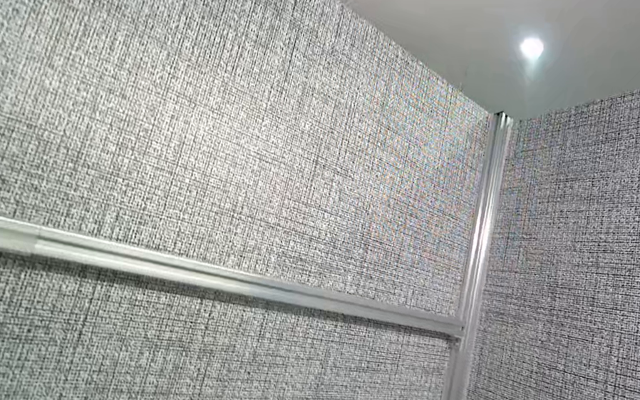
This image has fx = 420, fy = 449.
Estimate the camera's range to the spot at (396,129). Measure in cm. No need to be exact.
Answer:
roughly 82 cm
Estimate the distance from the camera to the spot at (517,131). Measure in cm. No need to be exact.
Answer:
roughly 89 cm
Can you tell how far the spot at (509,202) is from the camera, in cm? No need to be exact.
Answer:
roughly 86 cm
